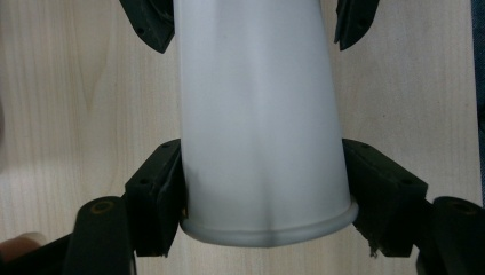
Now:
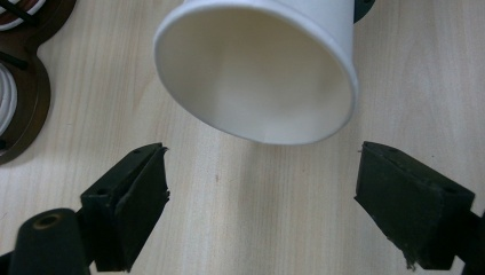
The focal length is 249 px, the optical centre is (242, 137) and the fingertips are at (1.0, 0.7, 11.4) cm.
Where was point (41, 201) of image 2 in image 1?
[18, 215]
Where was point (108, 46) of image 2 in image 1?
[45, 46]
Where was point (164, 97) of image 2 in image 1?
[116, 94]
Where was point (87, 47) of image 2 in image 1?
[22, 50]
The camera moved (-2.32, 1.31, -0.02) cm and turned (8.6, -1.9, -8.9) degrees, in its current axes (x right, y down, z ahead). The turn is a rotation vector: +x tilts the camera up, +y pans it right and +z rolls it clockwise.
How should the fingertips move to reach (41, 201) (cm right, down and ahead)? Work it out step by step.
Same point in image 1: (18, 215)
Lens distortion: small
Without the rotation = (18, 215) rotated by (-8.6, 1.9, 8.9) degrees = (10, 218)
Parallax in x = 10 - 41 = -31 px
Pixels from centre = 10 - 242 = -232 px
Depth = (focal length * move right - pixels from centre * move ahead) / parallax = (249 * (-2.32) - (-232) * (-0.02)) / (-31) = (-577.68 - 4.64) / (-31) = -582.32 / (-31) = 18.8 cm
Right of the camera ~ -15.4 cm
Down from the camera ~ 4.8 cm
Offset = (right, down, depth) - fingertips = (-15.4, 4.8, 18.8) - (1.0, 0.7, 11.4) = (-16.4, 4.1, 7.4) cm
Is that point where the fingertips would close? no
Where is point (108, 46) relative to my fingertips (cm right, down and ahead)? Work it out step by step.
Same point in image 1: (45, 46)
Lens distortion: small
Without the rotation = (45, 46) rotated by (-8.6, 1.9, 8.9) degrees = (80, 62)
Parallax in x = 80 - 108 = -28 px
Pixels from centre = 80 - 242 = -162 px
Depth = (focal length * move right - pixels from centre * move ahead) / parallax = (249 * (-2.32) - (-162) * (-0.02)) / (-28) = (-577.68 - 3.24) / (-28) = -580.92 / (-28) = 20.7 cm
Right of the camera ~ -11.3 cm
Down from the camera ~ -7.7 cm
Offset = (right, down, depth) - fingertips = (-11.3, -7.7, 20.7) - (1.0, 0.7, 11.4) = (-12.3, -8.4, 9.3) cm
Is that point where the fingertips would close? no
